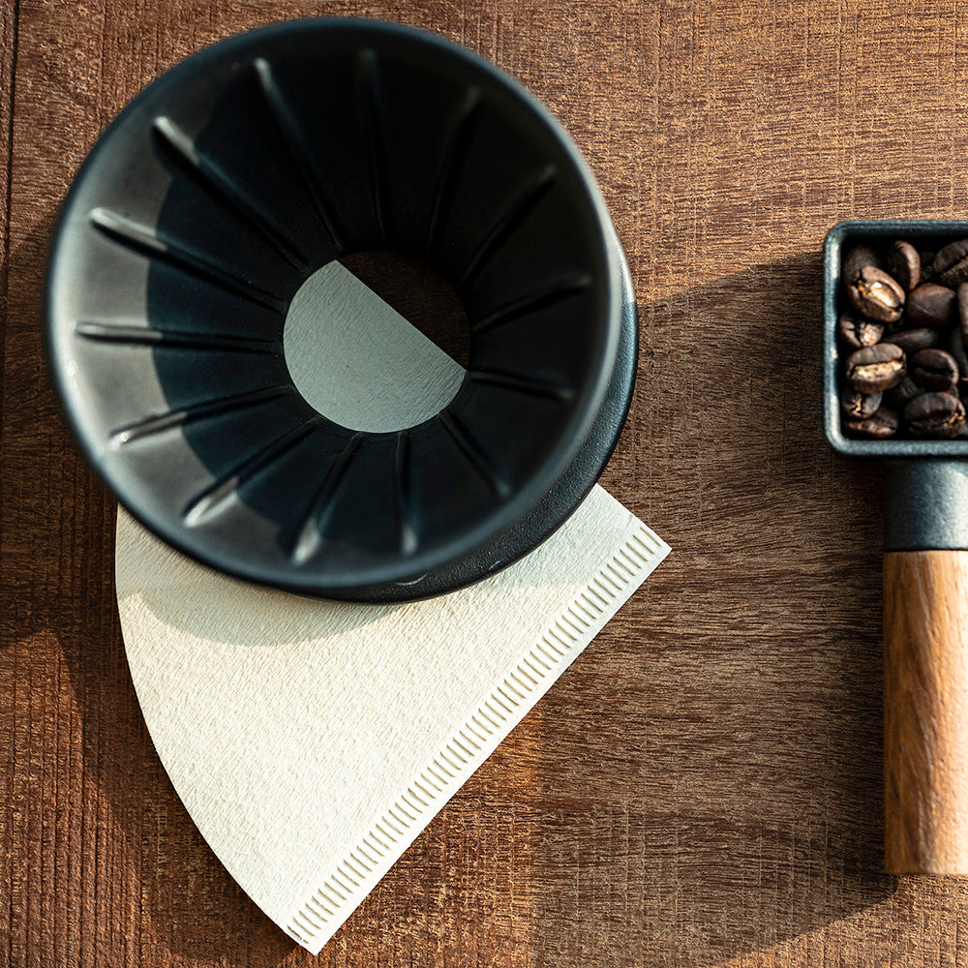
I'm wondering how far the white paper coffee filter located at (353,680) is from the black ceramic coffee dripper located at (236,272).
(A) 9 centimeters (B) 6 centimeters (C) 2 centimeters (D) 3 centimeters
A
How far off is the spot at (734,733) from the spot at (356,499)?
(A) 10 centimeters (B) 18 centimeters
A
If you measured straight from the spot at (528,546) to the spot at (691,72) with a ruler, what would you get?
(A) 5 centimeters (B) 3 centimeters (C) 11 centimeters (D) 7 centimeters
C
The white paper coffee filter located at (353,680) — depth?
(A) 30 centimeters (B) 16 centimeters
A
